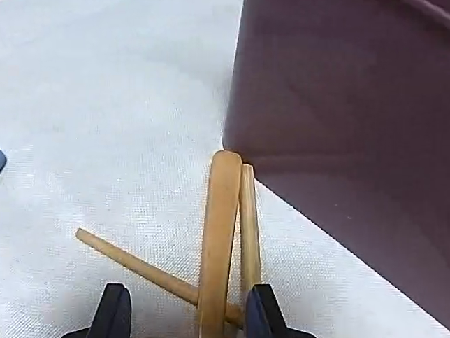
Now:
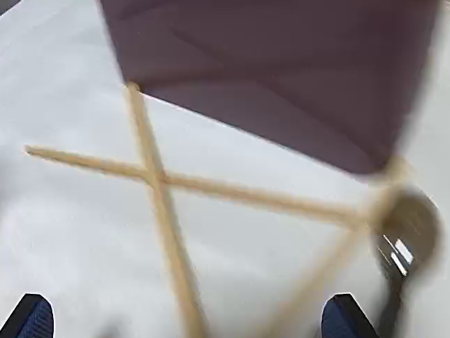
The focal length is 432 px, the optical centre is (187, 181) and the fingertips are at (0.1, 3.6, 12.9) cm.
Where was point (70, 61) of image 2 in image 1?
[138, 86]
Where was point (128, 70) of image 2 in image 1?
[238, 134]
